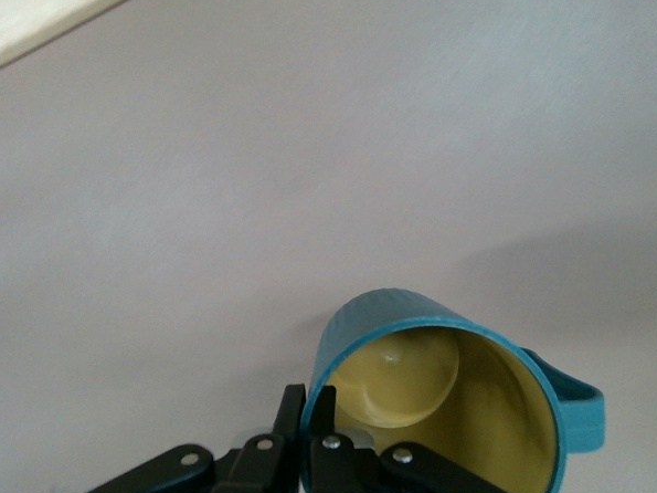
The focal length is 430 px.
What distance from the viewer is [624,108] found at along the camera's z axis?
11.27 inches

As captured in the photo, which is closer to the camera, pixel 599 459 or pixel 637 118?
pixel 637 118

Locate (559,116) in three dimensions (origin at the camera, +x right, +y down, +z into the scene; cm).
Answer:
(16.1, -9.0, 29.3)

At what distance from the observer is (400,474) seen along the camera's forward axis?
0.102 metres

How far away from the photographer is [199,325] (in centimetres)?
35.3

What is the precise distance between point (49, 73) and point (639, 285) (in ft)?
1.568

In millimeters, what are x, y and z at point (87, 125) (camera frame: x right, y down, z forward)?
(-192, -97, 344)

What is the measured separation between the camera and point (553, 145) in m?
0.296

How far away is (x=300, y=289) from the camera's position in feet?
1.105

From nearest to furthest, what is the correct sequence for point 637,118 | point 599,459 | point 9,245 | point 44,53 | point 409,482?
1. point 409,482
2. point 637,118
3. point 599,459
4. point 44,53
5. point 9,245

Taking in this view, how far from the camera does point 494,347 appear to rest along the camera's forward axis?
16.2cm

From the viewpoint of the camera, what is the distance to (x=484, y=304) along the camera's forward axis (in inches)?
12.51

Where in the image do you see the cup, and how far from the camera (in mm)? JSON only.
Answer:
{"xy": [445, 405], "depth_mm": 206}

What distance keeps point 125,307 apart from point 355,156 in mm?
229

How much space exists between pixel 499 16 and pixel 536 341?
23.4 centimetres

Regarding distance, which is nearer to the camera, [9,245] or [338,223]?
[338,223]

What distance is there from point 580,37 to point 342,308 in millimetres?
249

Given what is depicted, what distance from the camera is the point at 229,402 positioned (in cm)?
35.9
